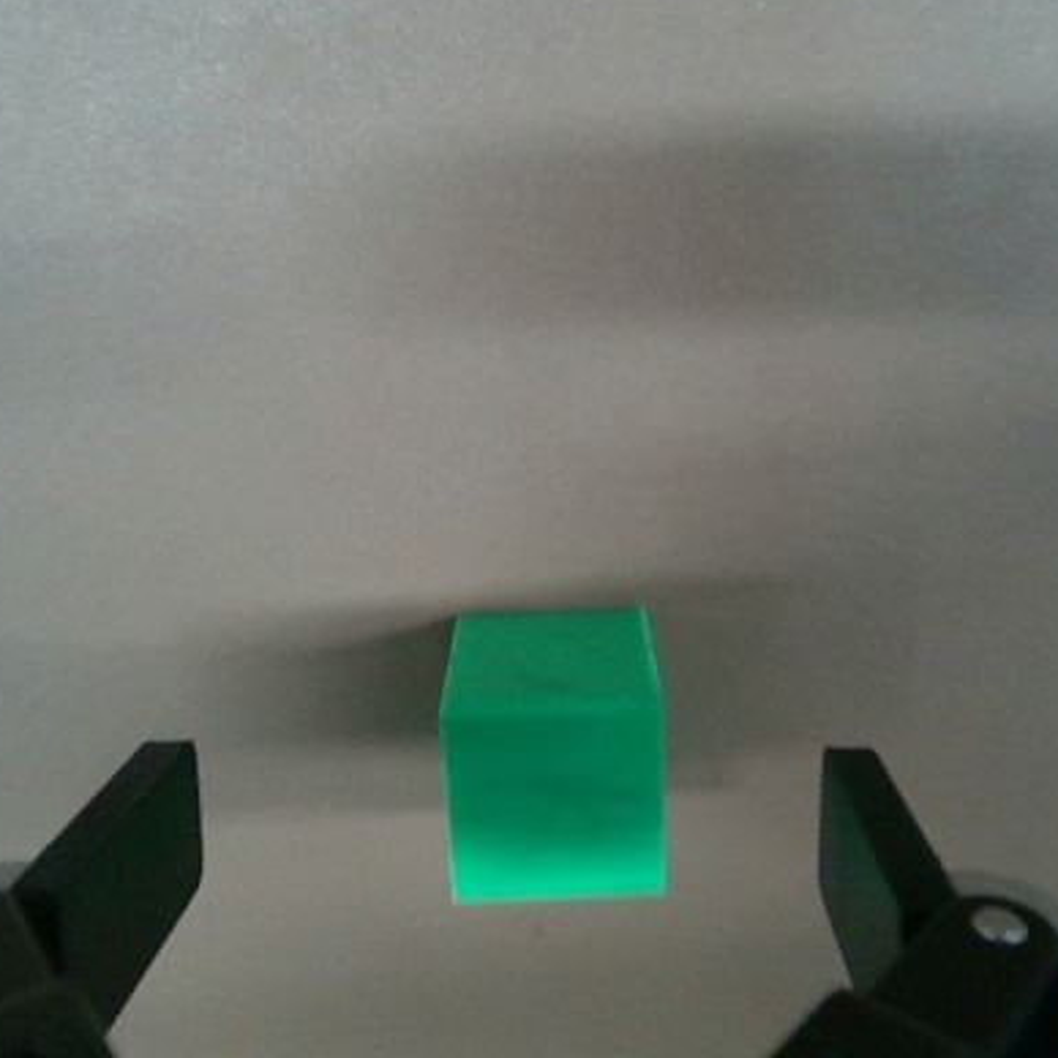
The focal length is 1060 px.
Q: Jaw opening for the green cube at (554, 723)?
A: About 3.2 cm.
